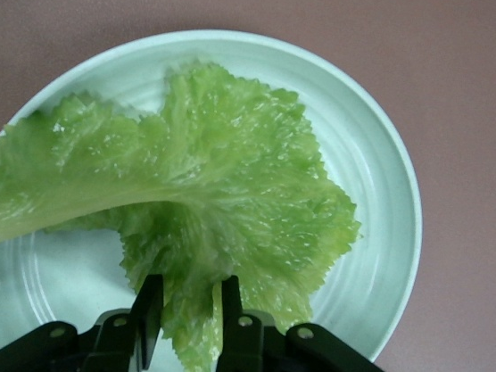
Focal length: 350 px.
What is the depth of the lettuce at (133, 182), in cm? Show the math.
Physical size ≈ 13.7 cm
Endpoints: (8, 125), (325, 272)
Apparent size = √((325 - 8)² + (272 - 125)²) = 349 px
Depth = focal length × physical size / apparent size = 350 × 13.7 / 349 = 13.7 cm
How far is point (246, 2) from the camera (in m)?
0.149
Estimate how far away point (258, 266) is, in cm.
14.4
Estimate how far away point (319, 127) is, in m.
0.155
